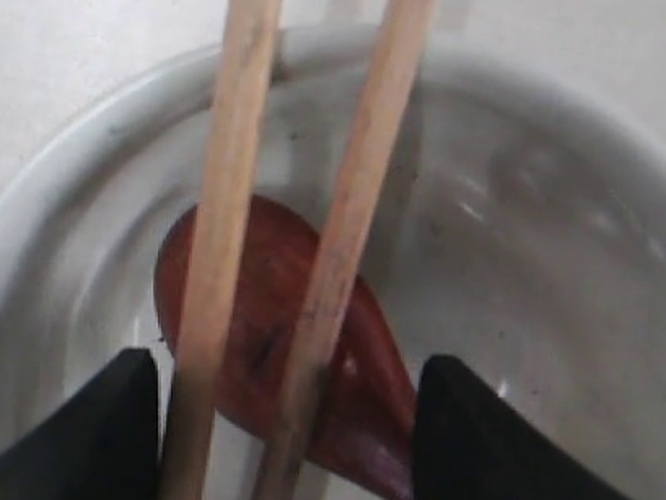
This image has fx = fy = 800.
(1) farther from camera: the spot at [544, 155] or the spot at [557, 320]?
Solution: the spot at [557, 320]
(2) what is distance between the spot at [471, 271] and the spot at [329, 453]
A rough figure will do. Spell it out.
Solution: two inches
(3) which one is more distant the spot at [329, 453] or the spot at [471, 271]
Solution: the spot at [471, 271]
(4) For this image, determine the depth of the spot at [474, 150]. A rough figure will do. Spell it out.
Solution: six inches
